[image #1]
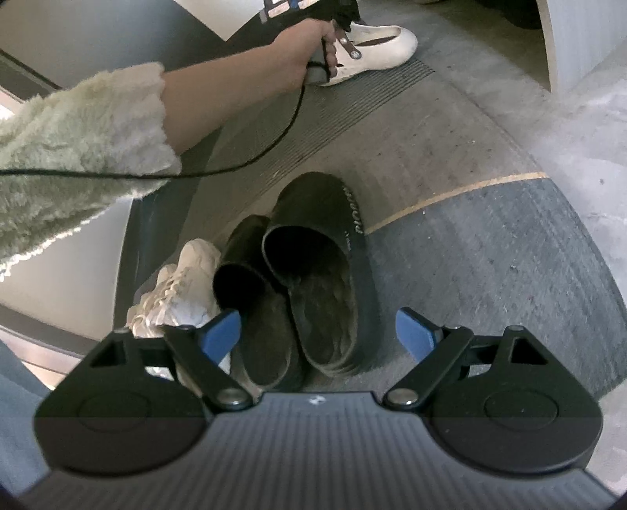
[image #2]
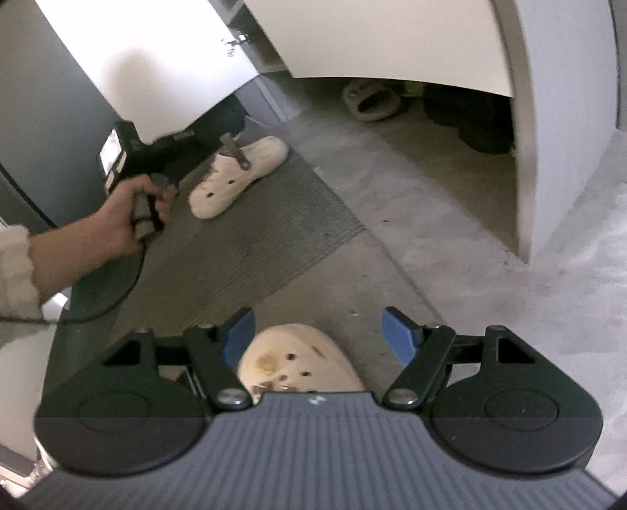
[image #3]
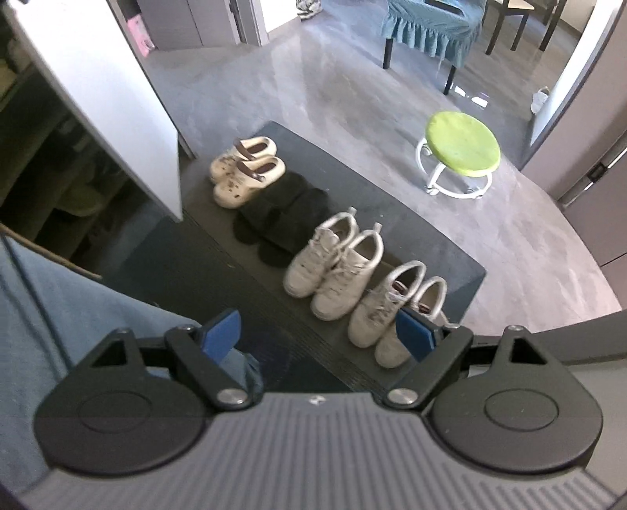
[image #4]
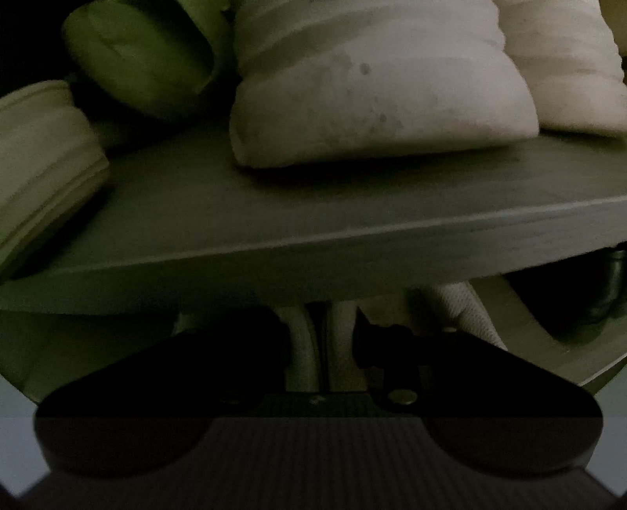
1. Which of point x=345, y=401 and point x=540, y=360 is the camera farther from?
Point x=540, y=360
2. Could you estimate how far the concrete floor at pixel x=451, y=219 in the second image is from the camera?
29.0 centimetres
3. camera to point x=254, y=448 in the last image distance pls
4.3 centimetres
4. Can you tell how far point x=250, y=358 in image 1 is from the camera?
34.7 centimetres
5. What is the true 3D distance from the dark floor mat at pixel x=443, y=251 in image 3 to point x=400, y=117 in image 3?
61.9 centimetres
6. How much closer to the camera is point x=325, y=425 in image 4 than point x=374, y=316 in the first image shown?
24.8 centimetres
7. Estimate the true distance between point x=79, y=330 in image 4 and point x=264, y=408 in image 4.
31.3 centimetres
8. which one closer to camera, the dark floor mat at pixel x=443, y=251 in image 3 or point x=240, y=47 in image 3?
The dark floor mat at pixel x=443, y=251 in image 3
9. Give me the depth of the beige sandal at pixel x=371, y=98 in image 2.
54.9 centimetres
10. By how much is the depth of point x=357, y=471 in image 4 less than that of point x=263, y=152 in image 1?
52.8 centimetres
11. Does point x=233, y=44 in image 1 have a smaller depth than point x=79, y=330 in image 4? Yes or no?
No
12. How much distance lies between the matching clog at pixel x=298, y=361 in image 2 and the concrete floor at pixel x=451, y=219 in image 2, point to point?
21.0 centimetres
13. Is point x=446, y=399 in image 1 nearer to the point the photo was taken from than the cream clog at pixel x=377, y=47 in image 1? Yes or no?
Yes
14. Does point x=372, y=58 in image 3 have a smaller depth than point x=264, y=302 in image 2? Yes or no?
No
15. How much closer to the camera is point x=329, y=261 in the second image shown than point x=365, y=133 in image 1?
6.8 centimetres
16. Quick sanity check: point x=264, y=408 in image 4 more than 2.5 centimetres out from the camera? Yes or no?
Yes
